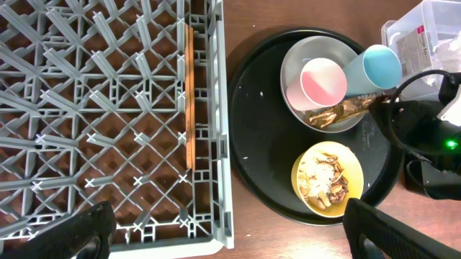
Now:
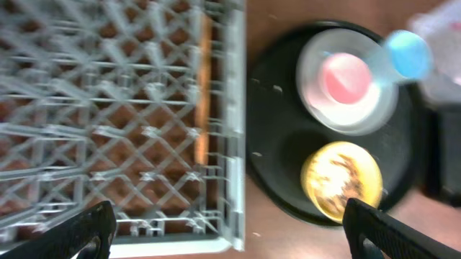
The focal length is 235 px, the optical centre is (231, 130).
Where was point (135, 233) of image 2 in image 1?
[127, 240]
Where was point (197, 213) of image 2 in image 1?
[188, 216]
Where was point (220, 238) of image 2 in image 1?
[212, 240]
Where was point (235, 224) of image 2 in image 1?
[225, 222]
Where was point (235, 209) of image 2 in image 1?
[224, 209]
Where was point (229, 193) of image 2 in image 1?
[218, 195]
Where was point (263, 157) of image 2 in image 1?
[251, 159]
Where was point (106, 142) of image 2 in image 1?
[95, 151]
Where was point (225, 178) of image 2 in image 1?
[214, 180]
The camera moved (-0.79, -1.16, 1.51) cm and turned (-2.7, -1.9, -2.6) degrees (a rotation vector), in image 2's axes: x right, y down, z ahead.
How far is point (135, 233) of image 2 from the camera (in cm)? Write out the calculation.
Match in image 1: (127, 240)
Lens distortion: small
Without the rotation = (127, 240) rotated by (2.7, 1.9, 2.6) degrees = (134, 221)
Disparity in y = 221 - 233 = -12 px
Pixels from centre = 221 - 130 = 91 px
Depth = (focal length * move down - pixels from centre * move ahead) / disparity = (235 * (-1.16) - 91 * 1.51) / (-12) = (-272.6 - 137.41) / (-12) = -410.01 / (-12) = 34.2 cm
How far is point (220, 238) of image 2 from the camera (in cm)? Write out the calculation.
Match in image 1: (212, 240)
Lens distortion: small
Without the rotation = (212, 240) rotated by (2.7, 1.9, 2.6) degrees = (216, 226)
Disparity in y = 226 - 238 = -12 px
Pixels from centre = 226 - 130 = 96 px
Depth = (focal length * move down - pixels from centre * move ahead) / disparity = (235 * (-1.16) - 96 * 1.51) / (-12) = (-272.6 - 144.96) / (-12) = -417.56 / (-12) = 34.8 cm
